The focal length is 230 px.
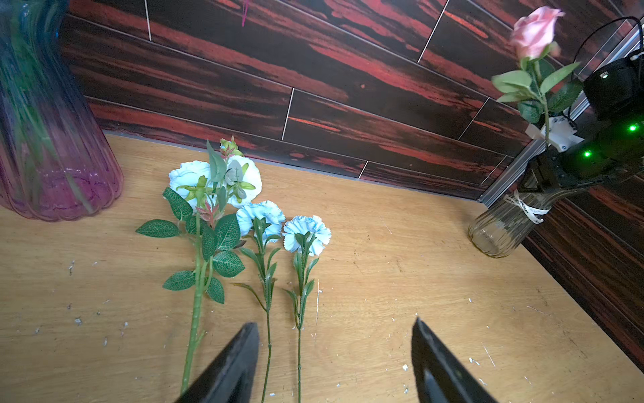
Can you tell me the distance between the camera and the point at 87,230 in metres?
0.271

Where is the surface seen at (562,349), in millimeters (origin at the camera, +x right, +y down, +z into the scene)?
(425, 249, 410)

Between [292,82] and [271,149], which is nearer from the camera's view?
[292,82]

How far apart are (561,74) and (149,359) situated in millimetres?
638

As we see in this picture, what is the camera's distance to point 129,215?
0.304m

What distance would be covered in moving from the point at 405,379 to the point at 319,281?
15.4 cm

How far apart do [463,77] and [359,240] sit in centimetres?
40.3

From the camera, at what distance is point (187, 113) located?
408 mm

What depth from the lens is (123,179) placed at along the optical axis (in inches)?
12.13

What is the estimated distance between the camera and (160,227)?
245 mm

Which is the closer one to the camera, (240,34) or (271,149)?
(240,34)

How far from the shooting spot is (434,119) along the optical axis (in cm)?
54.2

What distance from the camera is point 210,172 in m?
0.315

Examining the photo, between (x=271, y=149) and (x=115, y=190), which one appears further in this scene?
(x=271, y=149)

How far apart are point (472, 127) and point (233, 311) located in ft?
2.145

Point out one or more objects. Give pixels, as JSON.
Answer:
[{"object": "purple vase", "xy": [52, 157]}]

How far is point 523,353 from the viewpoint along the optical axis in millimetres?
370

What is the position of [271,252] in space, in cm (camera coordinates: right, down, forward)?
(-8.6, 6.7, 33.3)
